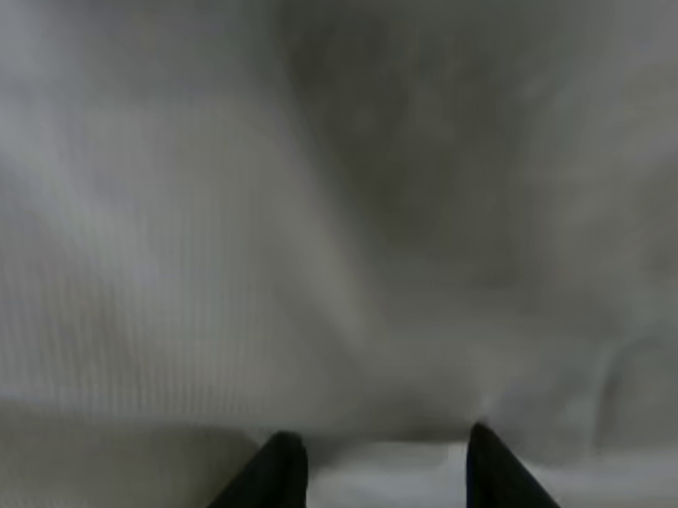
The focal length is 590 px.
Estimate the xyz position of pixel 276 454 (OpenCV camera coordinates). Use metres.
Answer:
(-0.008, 0.027, 0.082)

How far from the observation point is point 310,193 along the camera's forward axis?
9.2 cm

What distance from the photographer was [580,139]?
0.09 meters

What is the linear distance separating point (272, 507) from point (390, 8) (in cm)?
6.6

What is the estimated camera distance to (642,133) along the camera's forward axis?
0.09 m

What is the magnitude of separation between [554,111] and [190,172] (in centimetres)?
5.6

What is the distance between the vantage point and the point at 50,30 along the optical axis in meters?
0.08

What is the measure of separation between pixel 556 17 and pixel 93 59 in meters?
0.06

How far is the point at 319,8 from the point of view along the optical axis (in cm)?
8.0

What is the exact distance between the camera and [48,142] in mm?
86

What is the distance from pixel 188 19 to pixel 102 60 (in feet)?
0.04

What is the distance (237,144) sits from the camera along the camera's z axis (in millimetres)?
88

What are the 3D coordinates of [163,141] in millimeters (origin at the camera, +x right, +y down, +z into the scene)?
(-25, -16, 87)

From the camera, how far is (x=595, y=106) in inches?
3.54

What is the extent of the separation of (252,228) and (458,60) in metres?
0.04

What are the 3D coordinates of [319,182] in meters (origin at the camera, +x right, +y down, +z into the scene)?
(-0.003, -0.011, 0.091)

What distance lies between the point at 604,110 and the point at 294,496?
75mm

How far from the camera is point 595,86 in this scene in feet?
0.29
